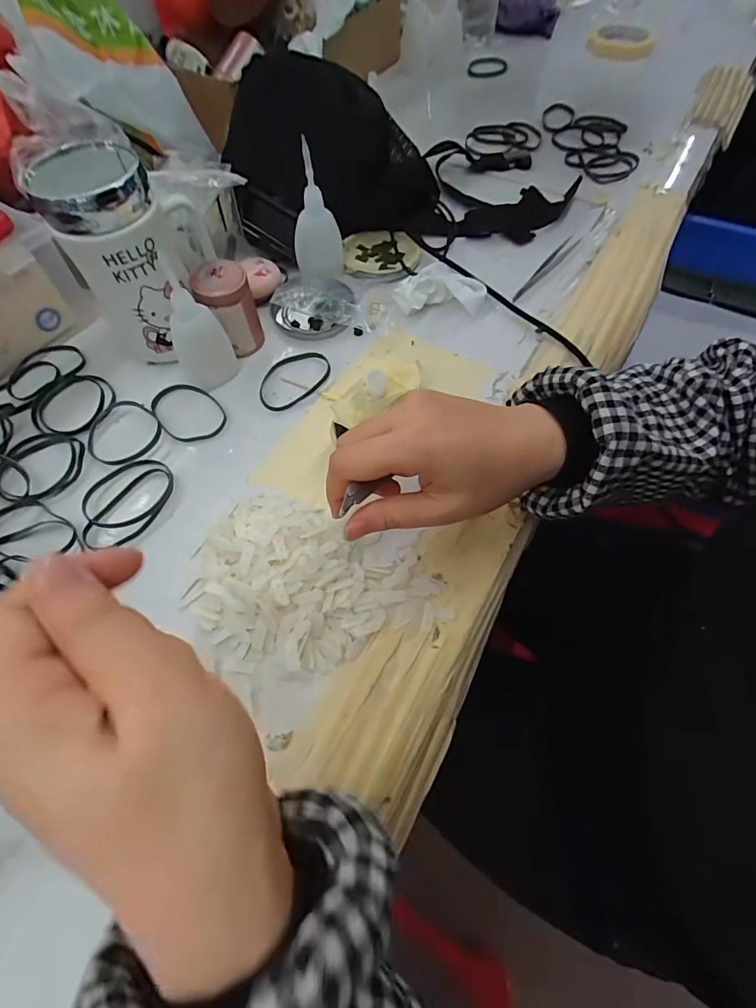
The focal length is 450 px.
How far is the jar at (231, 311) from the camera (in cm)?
38.2
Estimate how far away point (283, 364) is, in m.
0.383
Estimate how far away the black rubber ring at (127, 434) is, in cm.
35.7
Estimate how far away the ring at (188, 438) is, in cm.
37.2
